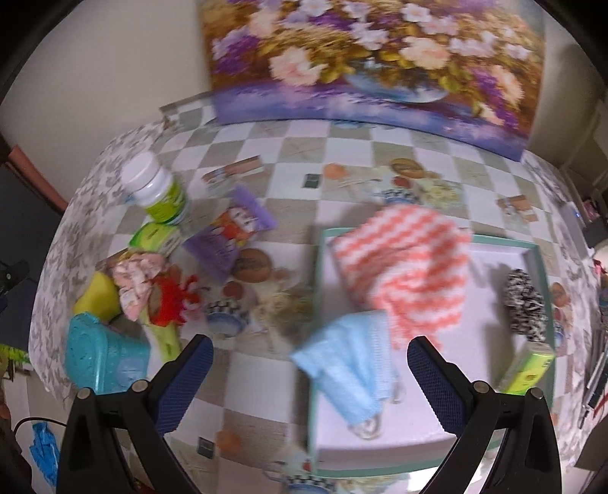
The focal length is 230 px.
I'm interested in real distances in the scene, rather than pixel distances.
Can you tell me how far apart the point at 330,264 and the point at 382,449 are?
19.5cm

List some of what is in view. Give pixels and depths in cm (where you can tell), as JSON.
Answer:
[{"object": "black-and-white scrunchie", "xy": [526, 308]}, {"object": "pink floral cloth", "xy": [139, 281], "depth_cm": 20.5}, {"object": "white-capped green bottle", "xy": [157, 189], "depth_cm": 21.9}, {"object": "green packet", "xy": [530, 366]}, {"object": "flower painting", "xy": [372, 57]}, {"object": "red toy", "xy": [175, 296], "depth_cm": 21.0}]

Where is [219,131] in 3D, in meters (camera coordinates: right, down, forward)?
(-0.161, -0.249, 0.351)

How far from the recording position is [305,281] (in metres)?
0.235

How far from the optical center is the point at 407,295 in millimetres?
191

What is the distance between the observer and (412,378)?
0.187m

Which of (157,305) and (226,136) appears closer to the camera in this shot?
(157,305)

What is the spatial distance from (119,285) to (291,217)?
22.0cm

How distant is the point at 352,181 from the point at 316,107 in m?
0.163

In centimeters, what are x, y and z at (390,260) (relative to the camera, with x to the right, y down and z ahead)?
(7.1, -0.7, 19.5)

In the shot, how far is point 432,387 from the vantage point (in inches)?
2.99

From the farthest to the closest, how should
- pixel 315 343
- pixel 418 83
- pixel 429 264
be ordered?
pixel 418 83 → pixel 429 264 → pixel 315 343

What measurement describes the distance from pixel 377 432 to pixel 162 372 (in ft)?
0.638

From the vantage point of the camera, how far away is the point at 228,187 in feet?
0.960

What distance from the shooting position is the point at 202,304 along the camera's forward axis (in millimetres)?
235

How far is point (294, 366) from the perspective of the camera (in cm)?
20.6

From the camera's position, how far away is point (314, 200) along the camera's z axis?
10.65 inches

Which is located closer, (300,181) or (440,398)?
(440,398)
